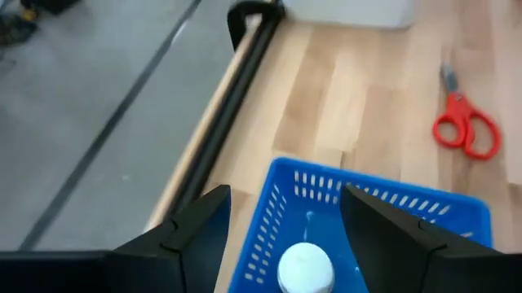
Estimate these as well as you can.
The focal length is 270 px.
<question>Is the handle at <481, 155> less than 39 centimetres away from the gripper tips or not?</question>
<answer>Yes</answer>
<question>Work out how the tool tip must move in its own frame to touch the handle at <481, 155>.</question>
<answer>Right: 19.4 centimetres, down: 3.4 centimetres, forward: 13.3 centimetres</answer>
